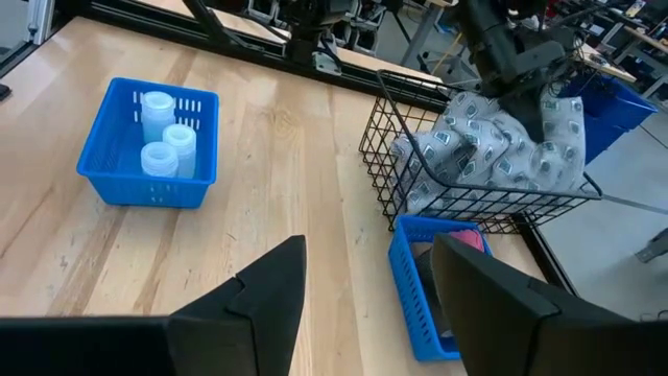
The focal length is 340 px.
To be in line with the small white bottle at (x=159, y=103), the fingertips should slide 8 in to the left.
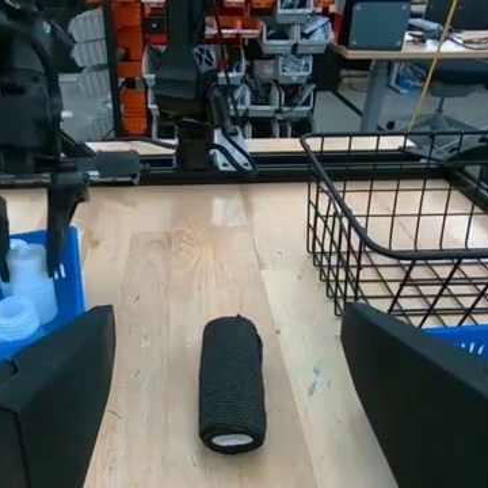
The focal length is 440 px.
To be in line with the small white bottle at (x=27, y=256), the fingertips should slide 5 in to the left.
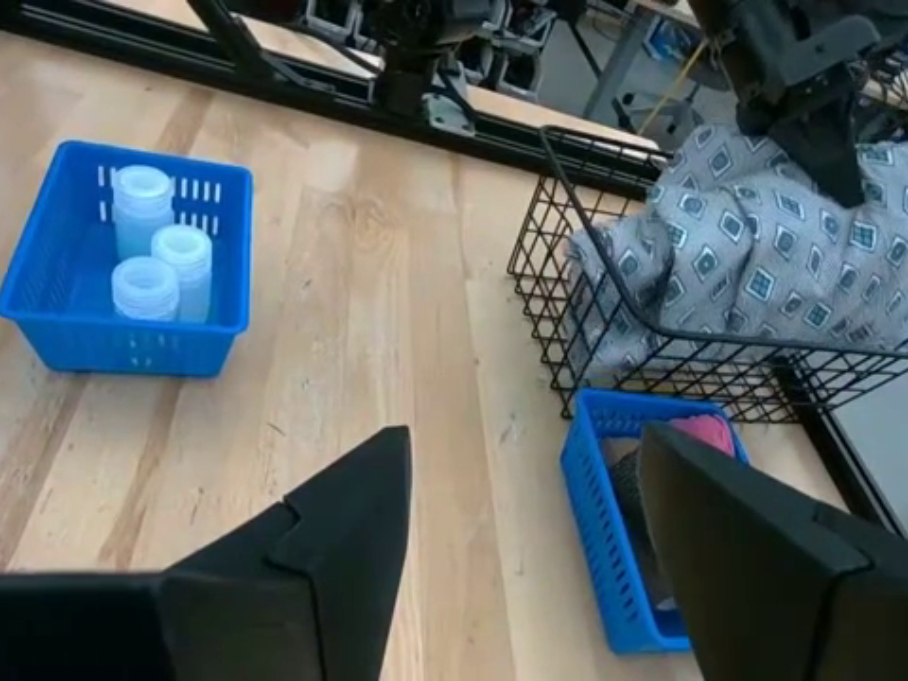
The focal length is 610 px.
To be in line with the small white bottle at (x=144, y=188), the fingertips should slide 8 in to the left.
